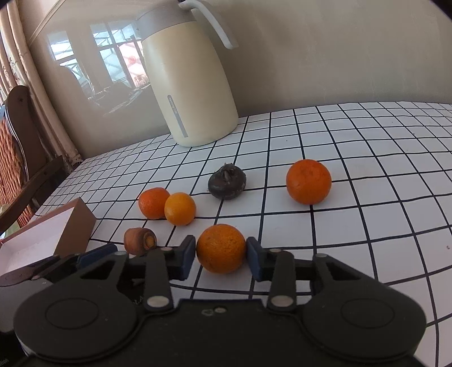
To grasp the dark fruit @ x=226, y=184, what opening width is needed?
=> 4.1 centimeters
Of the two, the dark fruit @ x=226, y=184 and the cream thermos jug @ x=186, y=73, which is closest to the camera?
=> the dark fruit
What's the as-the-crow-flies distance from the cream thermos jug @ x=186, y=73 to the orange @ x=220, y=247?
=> 28.3 centimeters
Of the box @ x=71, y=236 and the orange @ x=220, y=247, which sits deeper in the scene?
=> the box
